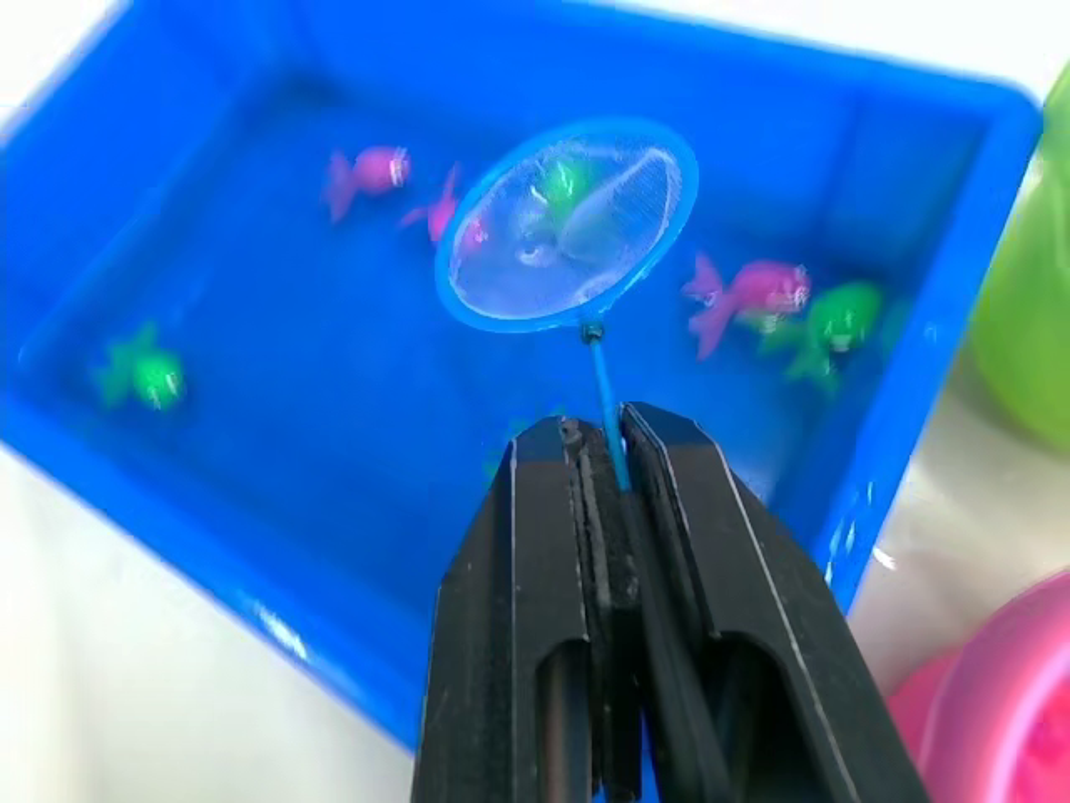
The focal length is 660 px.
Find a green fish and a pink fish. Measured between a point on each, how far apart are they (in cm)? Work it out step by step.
Green fish: pixel (146, 372), depth ≈ 23.5 cm
Pink fish: pixel (380, 171), depth ≈ 25.3 cm
Difference across the image ≈ 11.3 cm
Depth difference = 25.3 − 23.5 = 1.8 cm
Straight-line distance = √(difference across the image² + depth difference²) = √(11.3² + 1.8²) = 11.4 cm
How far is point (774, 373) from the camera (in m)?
0.196
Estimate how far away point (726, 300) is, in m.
0.205
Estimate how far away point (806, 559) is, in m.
0.063
